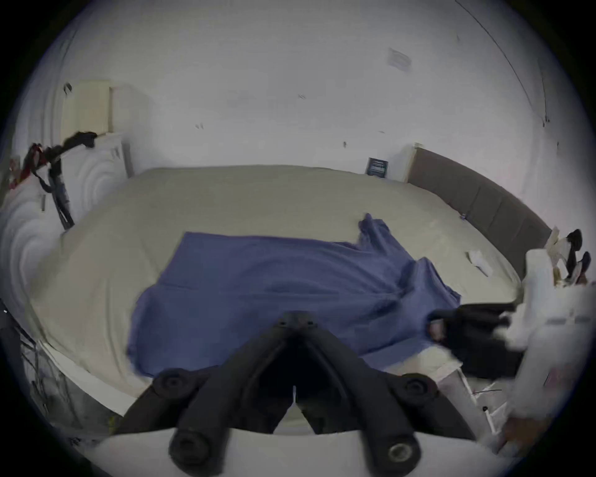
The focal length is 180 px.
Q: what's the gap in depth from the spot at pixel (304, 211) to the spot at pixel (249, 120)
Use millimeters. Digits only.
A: 352
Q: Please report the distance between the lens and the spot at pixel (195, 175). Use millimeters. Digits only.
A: 771
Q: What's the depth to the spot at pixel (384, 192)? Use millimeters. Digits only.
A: 835
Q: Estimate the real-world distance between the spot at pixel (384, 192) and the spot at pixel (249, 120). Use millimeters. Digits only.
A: 898
